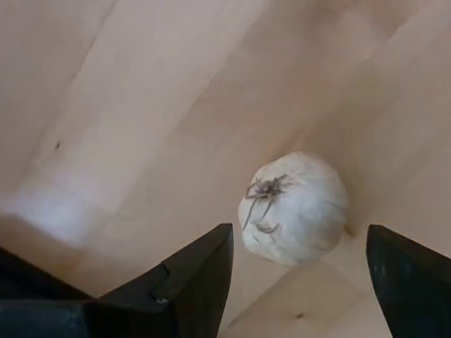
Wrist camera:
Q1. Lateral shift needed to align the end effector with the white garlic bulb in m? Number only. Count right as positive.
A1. 0.002

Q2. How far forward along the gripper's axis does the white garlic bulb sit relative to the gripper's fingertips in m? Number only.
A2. 0.011

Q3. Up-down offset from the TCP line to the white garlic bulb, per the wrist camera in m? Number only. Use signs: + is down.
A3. -0.008

